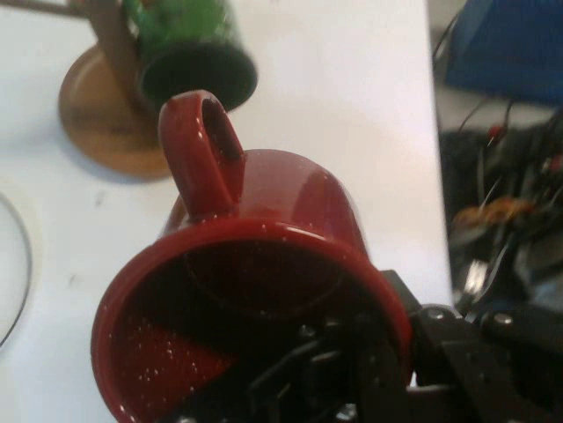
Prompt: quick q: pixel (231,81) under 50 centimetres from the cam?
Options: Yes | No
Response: Yes

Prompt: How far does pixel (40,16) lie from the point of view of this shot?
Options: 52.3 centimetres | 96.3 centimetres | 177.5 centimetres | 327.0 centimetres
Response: 52.3 centimetres

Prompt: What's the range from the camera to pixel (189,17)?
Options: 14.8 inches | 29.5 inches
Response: 14.8 inches

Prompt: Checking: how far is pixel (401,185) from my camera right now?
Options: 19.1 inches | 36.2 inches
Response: 19.1 inches

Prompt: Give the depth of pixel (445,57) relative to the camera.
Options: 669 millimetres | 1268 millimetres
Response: 1268 millimetres

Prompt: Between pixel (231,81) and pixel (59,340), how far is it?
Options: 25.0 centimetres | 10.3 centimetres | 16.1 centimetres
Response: 25.0 centimetres

